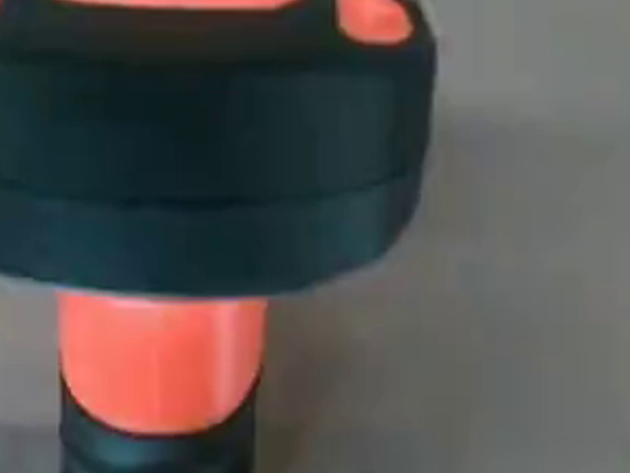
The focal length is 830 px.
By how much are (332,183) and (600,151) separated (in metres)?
0.119

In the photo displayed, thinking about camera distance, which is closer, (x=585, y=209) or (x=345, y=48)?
(x=345, y=48)

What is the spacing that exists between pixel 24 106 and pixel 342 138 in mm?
33

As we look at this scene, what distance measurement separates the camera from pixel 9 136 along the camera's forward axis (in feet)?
0.269

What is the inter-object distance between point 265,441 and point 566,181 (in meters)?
0.090

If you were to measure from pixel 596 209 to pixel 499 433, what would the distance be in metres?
0.056

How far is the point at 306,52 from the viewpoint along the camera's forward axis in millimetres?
86

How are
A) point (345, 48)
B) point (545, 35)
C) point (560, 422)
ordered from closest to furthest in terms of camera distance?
1. point (345, 48)
2. point (545, 35)
3. point (560, 422)

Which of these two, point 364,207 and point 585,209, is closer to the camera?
point 364,207

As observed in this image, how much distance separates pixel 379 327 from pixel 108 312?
0.324 ft

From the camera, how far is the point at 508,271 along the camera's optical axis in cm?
19.6

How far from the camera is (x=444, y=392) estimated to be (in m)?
0.200

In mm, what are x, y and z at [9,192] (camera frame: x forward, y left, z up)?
(83, 32, 5)

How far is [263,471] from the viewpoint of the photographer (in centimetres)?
19.9

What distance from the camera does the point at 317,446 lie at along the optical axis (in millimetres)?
199

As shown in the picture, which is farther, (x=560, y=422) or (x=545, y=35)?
(x=560, y=422)

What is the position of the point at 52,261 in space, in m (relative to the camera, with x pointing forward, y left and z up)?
(0.085, 0.028, -0.003)

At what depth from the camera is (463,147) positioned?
7.38 inches

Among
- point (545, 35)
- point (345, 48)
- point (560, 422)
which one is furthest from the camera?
point (560, 422)

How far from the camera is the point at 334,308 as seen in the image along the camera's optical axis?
192mm

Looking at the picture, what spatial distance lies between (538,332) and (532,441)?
0.027 meters

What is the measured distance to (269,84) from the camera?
84 mm

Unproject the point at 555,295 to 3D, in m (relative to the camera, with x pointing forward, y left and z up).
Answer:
(0.198, -0.053, -0.013)
